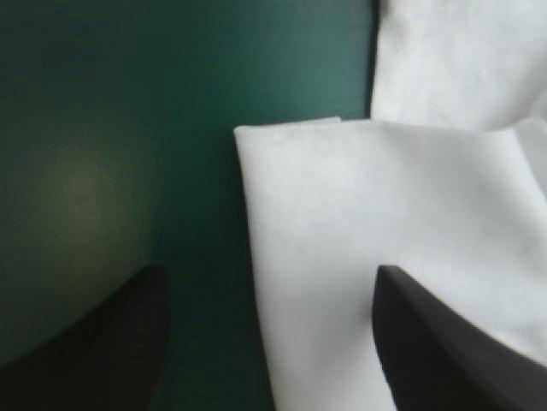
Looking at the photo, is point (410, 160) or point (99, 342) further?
point (410, 160)

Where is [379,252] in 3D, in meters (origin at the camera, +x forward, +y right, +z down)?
(0.142, 0.036, 0.023)

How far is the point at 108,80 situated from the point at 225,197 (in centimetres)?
5.4

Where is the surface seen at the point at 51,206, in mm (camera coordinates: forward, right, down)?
(142, -73, 7)

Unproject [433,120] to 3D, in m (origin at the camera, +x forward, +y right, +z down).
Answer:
(0.137, 0.053, -0.021)

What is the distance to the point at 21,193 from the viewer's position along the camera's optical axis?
141 millimetres

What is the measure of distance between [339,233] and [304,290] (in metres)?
0.022

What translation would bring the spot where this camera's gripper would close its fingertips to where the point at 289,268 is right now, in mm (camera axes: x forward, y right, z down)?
(19, 5, -4)

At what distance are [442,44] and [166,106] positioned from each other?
9.1 cm

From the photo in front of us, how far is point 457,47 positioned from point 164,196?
0.351 ft

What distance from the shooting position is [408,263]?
0.468 feet

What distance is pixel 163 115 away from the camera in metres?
0.140

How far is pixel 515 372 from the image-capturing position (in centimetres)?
6.9

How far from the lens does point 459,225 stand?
5.63 inches

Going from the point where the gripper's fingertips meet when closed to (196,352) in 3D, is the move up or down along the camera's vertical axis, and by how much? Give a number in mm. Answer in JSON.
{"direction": "down", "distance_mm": 28}

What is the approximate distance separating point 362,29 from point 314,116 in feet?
0.104

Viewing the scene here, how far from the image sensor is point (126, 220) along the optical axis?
5.64 inches

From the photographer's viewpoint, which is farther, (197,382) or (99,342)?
(197,382)

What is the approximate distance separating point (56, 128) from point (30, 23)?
0.034 meters

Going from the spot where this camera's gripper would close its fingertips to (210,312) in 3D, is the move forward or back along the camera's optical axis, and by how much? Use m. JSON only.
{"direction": "forward", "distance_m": 0.029}

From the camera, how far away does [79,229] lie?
0.470ft

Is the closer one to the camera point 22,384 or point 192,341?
point 22,384

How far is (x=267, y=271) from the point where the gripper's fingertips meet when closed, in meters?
0.020

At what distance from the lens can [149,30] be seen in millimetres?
137

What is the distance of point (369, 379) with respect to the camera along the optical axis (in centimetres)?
14.5
